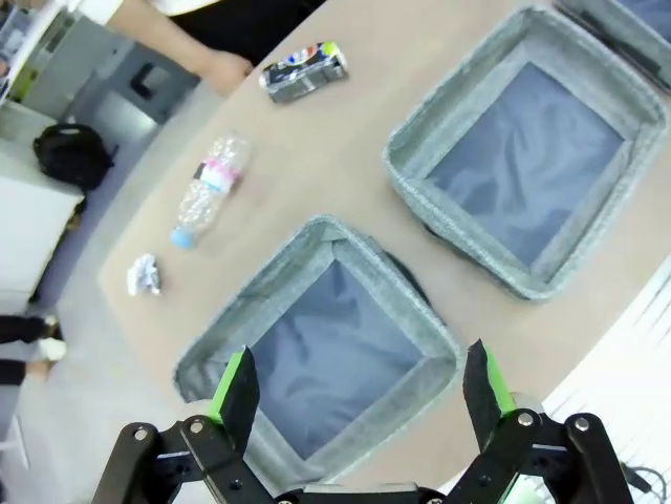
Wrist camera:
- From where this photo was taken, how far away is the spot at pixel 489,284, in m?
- 0.402 m
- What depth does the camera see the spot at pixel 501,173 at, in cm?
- 40.2 cm
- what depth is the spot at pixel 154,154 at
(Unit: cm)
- 175.2 cm
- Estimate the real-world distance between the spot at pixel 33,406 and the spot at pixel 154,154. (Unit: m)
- 2.109 m
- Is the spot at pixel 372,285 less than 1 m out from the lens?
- yes
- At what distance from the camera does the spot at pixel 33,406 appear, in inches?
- 78.2 in
